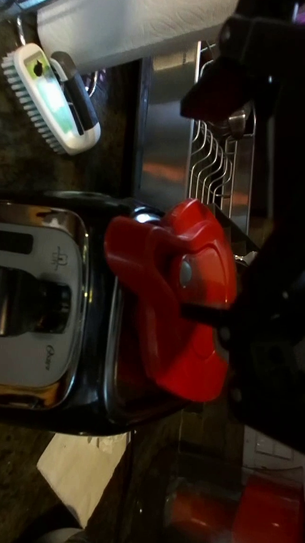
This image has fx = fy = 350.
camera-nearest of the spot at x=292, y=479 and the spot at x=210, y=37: spot at x=210, y=37
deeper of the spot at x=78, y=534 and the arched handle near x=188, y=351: spot at x=78, y=534
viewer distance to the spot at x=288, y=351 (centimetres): 11.6
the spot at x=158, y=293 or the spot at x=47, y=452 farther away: spot at x=47, y=452
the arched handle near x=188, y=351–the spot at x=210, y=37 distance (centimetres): 27.8
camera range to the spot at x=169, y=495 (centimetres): 61.2
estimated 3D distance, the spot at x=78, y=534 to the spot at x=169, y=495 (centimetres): 30.7
